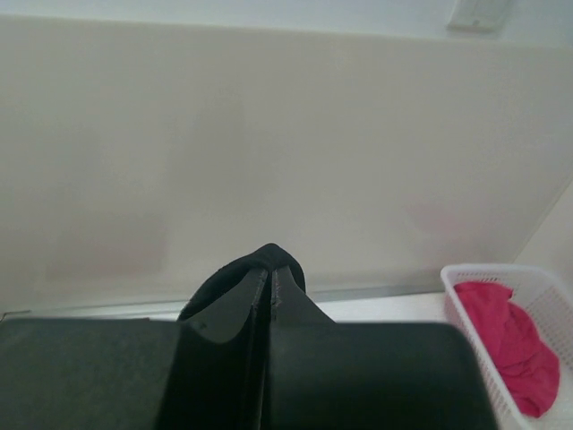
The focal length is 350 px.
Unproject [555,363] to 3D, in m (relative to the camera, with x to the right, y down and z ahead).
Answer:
(0.537, 0.289, 0.695)

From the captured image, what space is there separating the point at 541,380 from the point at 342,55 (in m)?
0.694

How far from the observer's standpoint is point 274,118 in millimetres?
532

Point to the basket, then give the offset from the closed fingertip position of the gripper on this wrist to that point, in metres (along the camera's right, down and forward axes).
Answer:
(546, 282), offset (0.583, 0.126, 0.621)

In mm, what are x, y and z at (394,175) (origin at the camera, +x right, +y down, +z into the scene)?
(196, -78, 638)

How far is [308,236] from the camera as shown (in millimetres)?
706

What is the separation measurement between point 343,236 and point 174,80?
428 mm

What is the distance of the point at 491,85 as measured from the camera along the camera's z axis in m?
0.556

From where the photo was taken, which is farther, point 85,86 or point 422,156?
point 422,156

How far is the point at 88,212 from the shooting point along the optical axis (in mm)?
589

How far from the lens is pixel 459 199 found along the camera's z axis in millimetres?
703

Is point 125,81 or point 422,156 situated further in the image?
point 422,156

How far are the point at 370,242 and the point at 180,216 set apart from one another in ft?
1.277

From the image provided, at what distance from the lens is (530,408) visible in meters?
0.625

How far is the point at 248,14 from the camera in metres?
0.461

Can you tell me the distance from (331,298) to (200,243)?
12.89 inches

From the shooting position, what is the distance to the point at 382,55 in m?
0.501
